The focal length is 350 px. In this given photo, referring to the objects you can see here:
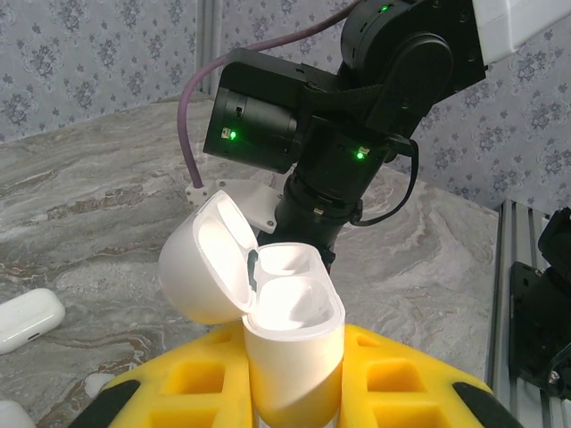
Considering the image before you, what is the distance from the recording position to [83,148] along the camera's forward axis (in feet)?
1.80

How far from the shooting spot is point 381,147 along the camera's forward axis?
231mm

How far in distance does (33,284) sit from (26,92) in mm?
369

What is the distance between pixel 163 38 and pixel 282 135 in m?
0.66

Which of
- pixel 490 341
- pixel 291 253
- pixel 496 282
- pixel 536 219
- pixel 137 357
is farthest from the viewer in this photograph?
pixel 536 219

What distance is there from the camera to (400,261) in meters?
0.47

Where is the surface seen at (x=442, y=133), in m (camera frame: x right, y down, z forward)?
(0.298, -0.158, 0.677)

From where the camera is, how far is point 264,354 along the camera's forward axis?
6.6 cm

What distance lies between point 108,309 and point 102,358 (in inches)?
2.00

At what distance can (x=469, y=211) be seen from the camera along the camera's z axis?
0.61 metres

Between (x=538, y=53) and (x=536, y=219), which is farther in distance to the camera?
(x=536, y=219)

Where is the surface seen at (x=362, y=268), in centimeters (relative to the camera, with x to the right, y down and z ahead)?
(9.2, 6.9, 44.5)

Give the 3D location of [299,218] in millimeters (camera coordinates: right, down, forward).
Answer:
(7, 3, 271)

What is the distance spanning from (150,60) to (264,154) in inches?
24.93

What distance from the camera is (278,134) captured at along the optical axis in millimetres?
222

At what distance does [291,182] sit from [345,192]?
0.04 meters

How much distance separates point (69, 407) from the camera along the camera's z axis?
262 mm

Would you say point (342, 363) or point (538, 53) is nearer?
point (342, 363)

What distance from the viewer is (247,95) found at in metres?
0.21

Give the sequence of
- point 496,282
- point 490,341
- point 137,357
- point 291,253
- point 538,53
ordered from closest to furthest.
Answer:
point 291,253 → point 137,357 → point 490,341 → point 496,282 → point 538,53

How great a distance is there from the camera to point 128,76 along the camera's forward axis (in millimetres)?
693

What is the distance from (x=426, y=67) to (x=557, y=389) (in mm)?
355
